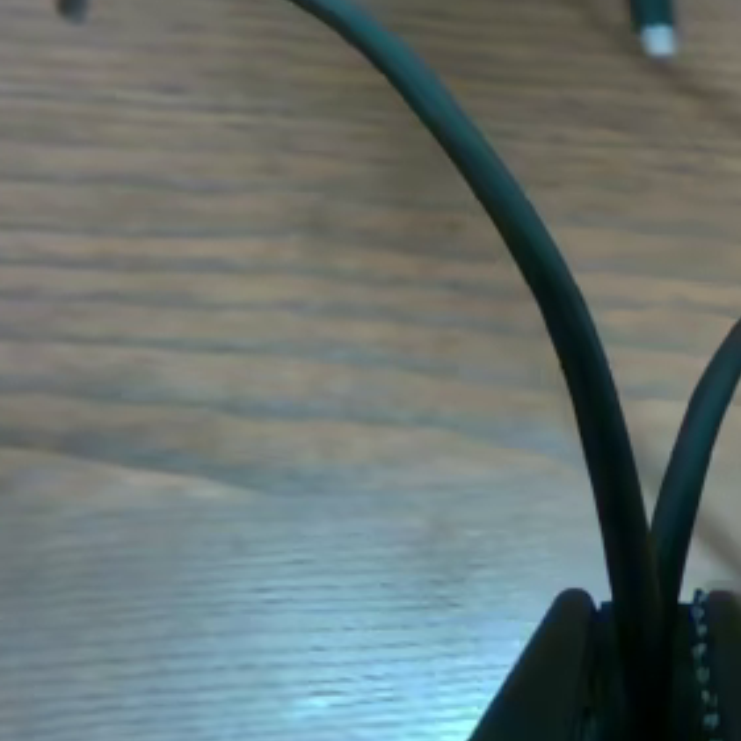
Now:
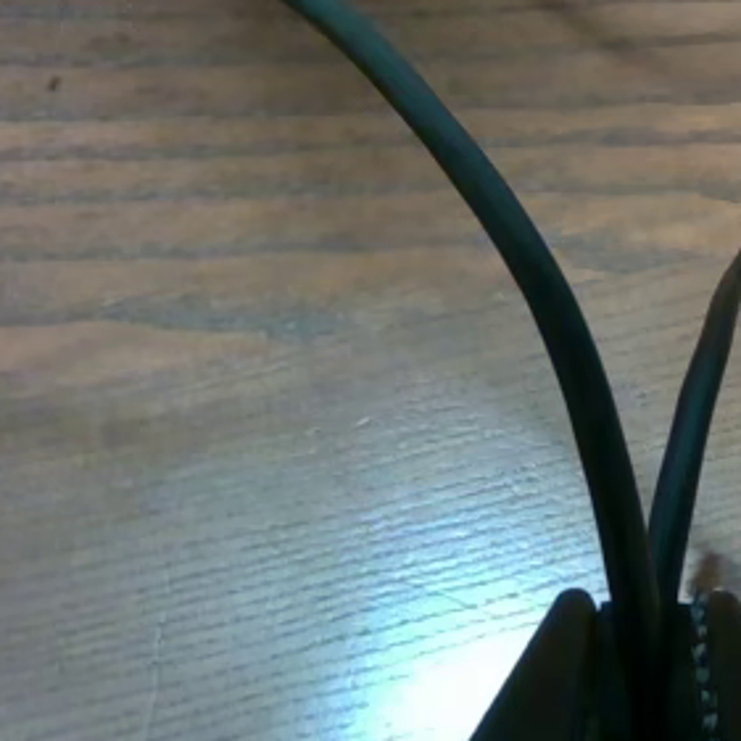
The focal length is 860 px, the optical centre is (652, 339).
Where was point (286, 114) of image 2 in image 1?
[621, 276]
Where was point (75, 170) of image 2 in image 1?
[450, 301]
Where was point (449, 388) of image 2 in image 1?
[714, 530]
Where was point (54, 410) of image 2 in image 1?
[394, 502]
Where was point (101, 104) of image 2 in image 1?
[480, 250]
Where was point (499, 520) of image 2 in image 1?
hidden
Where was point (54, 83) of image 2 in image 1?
[448, 228]
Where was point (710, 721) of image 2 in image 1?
on the gripper
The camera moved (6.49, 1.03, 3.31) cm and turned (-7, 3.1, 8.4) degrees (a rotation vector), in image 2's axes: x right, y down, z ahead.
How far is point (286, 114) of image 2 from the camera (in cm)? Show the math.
Match in image 1: (621, 276)
Lens distortion: small
Without the rotation = (621, 276) rotated by (7, -3.1, -8.4) degrees = (557, 178)
Parallax in x = 557 − 286 = 271 px
Pixels from centre = 557 − 652 = -95 px
Depth = (focal length × move right − pixels from centre × move ahead) ÷ parallax = (860 × 6.49 − (-95) × 3.31) ÷ 271 = (5581.4 − (-314.45)) ÷ 271 = 5895.85 ÷ 271 = 21.8 cm
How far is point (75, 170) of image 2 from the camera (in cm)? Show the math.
Match in image 1: (450, 301)
Lens distortion: too large to triangulate
Depth by eye ≈ 20.3 cm
